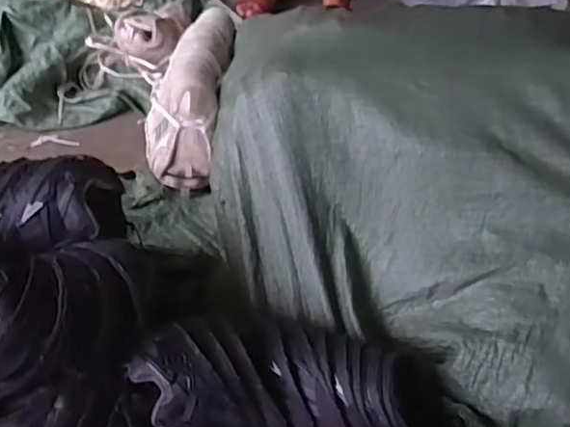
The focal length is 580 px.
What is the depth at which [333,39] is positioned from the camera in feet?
3.34

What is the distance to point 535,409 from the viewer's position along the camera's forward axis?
0.82 metres

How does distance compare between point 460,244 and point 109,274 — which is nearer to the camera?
point 109,274

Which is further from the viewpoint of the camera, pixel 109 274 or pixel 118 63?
pixel 118 63

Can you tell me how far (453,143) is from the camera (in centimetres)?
94.3

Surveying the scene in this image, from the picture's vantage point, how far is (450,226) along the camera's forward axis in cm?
97.1

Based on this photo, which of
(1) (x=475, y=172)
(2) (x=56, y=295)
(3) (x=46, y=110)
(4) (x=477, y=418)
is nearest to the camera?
(2) (x=56, y=295)

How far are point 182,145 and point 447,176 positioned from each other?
0.50m

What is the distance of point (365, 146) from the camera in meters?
0.98

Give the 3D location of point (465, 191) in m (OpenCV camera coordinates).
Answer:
(0.297, -0.033, 0.957)

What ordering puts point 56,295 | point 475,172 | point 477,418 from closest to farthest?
1. point 56,295
2. point 477,418
3. point 475,172

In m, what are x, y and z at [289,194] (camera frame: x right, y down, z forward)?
(0.010, -0.028, 0.971)

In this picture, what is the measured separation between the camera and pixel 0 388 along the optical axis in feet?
2.09

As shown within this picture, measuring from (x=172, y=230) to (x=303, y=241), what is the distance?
1.010 feet

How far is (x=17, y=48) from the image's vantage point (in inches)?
51.31

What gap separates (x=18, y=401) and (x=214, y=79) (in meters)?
0.73

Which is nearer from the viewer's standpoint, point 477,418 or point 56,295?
point 56,295

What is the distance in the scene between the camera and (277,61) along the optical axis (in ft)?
3.30

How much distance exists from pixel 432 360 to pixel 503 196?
0.30 meters

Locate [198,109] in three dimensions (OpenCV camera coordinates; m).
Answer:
(-0.162, -0.193, 1.156)

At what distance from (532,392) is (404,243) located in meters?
0.32

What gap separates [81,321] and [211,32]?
2.489 ft

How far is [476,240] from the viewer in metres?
0.96
